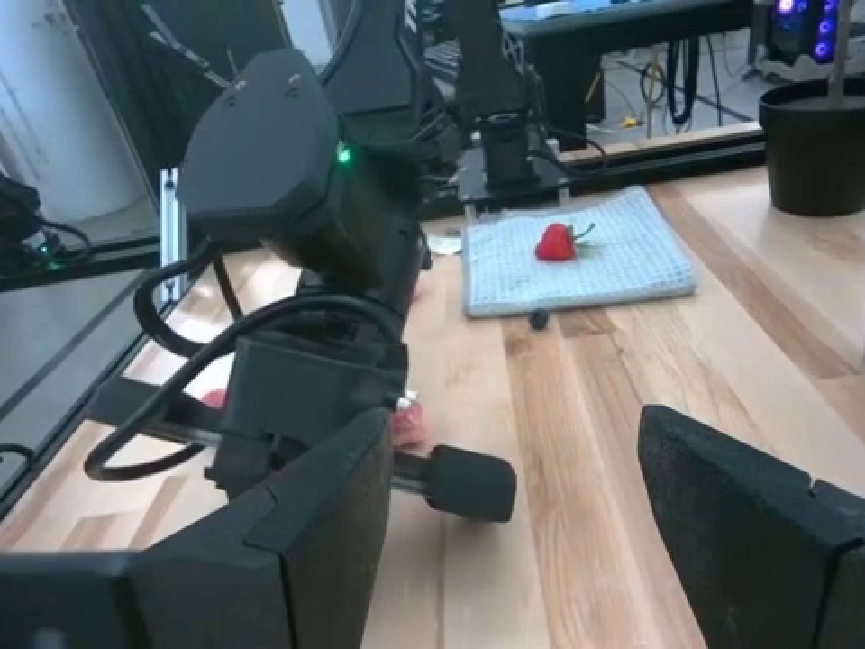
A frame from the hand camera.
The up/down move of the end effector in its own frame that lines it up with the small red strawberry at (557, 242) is 5.5 centimetres down.
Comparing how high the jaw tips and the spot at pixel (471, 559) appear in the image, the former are higher.
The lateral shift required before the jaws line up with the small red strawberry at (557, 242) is 7.3 centimetres to the right.
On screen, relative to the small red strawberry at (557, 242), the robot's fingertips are lower.
